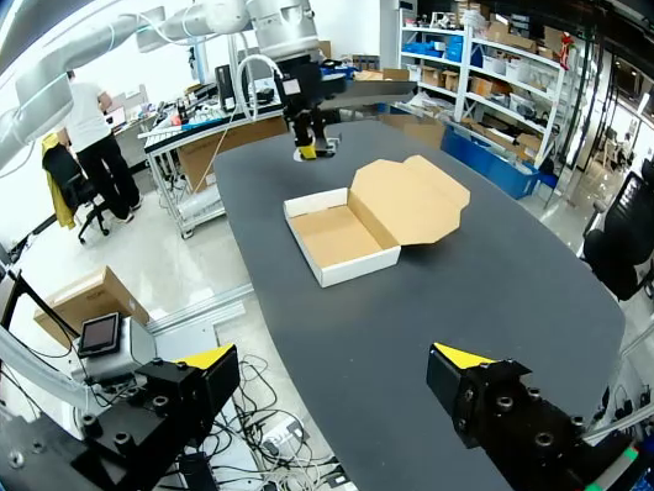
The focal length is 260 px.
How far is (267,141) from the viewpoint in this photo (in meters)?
0.878

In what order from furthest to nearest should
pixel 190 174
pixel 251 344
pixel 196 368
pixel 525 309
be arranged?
pixel 190 174 → pixel 251 344 → pixel 525 309 → pixel 196 368

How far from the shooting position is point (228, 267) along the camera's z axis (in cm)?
144.7

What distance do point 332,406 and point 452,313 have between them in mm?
225

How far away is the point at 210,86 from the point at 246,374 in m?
2.320

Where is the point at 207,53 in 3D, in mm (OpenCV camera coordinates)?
(-815, -1312, 1269)

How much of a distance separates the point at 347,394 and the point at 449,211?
0.340m

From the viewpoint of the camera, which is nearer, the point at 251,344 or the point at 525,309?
the point at 525,309

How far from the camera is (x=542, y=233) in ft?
1.610

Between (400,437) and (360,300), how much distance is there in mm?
210

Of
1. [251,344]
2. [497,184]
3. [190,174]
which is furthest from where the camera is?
[497,184]

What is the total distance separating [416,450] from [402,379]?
100mm

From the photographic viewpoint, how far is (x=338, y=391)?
0.290m

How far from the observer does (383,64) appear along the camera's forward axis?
3058 millimetres

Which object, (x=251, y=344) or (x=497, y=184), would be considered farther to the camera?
(x=497, y=184)

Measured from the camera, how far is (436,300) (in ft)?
1.242

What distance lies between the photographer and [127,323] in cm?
81.7

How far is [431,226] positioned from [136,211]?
102.08 inches

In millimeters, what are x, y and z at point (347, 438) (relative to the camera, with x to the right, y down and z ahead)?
(22, 226, 244)

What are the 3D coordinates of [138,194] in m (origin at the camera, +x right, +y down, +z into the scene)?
(-1.867, -0.533, 2.054)

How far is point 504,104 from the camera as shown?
1.965 m

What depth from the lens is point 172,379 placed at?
0.198 feet
